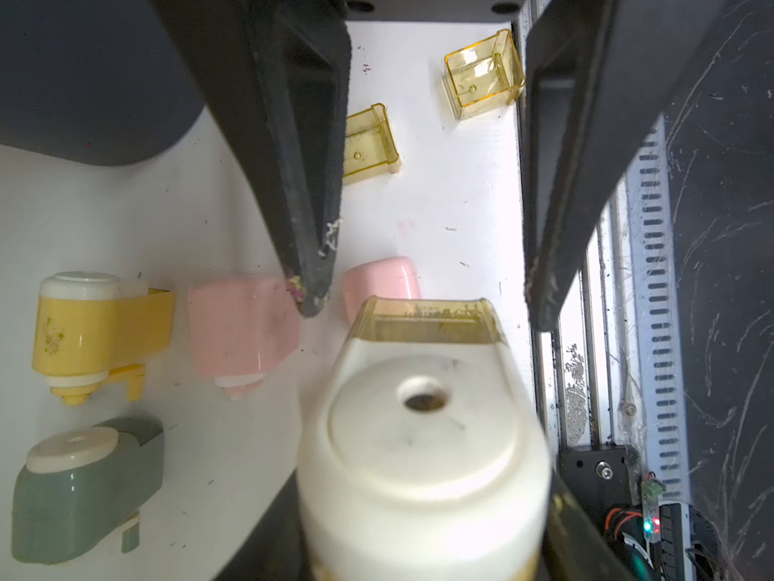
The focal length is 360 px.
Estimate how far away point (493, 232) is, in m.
0.325
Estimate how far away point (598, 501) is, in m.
0.313
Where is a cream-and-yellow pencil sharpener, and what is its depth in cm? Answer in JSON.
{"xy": [104, 320], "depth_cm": 24.8}
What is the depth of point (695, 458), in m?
0.323
